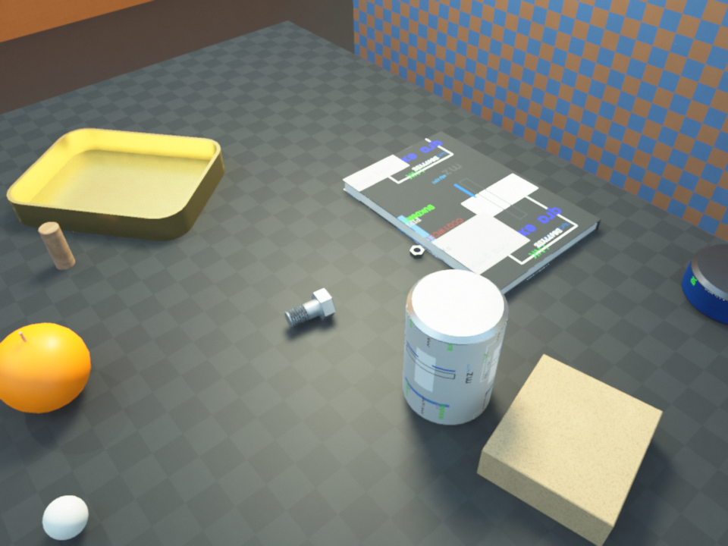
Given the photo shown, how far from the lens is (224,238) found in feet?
2.19

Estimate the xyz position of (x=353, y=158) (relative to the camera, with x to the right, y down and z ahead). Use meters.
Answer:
(-0.013, -0.145, 0.777)

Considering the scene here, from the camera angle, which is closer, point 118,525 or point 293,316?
point 118,525

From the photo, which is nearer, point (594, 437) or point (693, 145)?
point (594, 437)

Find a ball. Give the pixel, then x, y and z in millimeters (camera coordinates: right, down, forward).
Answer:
(65, 517), at (-204, 168, 419)

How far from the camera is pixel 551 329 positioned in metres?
0.57

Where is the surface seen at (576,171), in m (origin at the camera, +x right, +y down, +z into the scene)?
(0.261, -0.124, 0.749)

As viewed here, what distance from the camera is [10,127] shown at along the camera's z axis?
0.85 m

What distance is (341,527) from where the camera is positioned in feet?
1.44

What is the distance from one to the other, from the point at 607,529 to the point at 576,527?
2.6 centimetres

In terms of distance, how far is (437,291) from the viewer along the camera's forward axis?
452mm

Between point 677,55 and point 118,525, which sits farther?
point 677,55

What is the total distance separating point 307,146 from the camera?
2.623ft

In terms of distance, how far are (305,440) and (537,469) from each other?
0.587ft

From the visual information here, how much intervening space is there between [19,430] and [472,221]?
0.47m

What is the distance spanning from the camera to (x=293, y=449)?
0.48 metres

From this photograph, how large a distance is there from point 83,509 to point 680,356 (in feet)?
1.64

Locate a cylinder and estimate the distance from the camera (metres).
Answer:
(57, 246), 0.615 metres

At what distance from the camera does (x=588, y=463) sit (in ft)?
1.42
